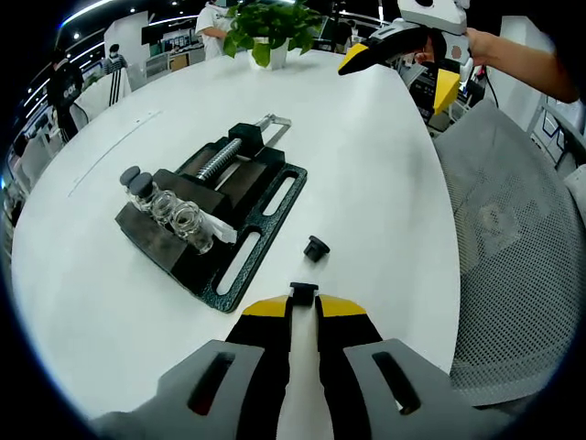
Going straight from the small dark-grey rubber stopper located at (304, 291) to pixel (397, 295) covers 7.6 cm.
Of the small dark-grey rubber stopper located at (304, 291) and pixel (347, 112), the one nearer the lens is the small dark-grey rubber stopper located at (304, 291).
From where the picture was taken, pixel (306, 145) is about 23.7 cm away.
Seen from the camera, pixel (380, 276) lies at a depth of 14.0 cm.
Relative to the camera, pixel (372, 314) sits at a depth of 12.1 cm.
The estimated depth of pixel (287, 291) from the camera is 12.9 cm.
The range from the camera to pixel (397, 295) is 13.0 cm.
